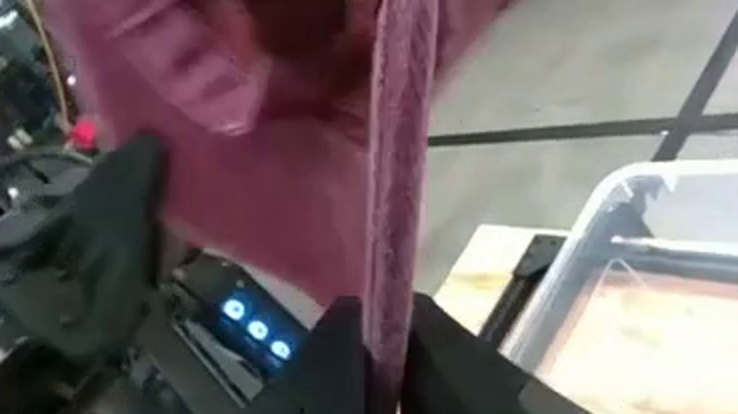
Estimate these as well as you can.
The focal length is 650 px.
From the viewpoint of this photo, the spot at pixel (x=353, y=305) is 4.0 inches away.
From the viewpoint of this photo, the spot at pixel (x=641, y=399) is 22.3 inches away.
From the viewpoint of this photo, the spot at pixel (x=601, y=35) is 108.2 inches away.
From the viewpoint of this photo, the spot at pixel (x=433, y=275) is 91.1 inches away.
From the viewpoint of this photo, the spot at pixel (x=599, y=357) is 24.5 inches away.
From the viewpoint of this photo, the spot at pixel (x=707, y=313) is 22.9 inches away.
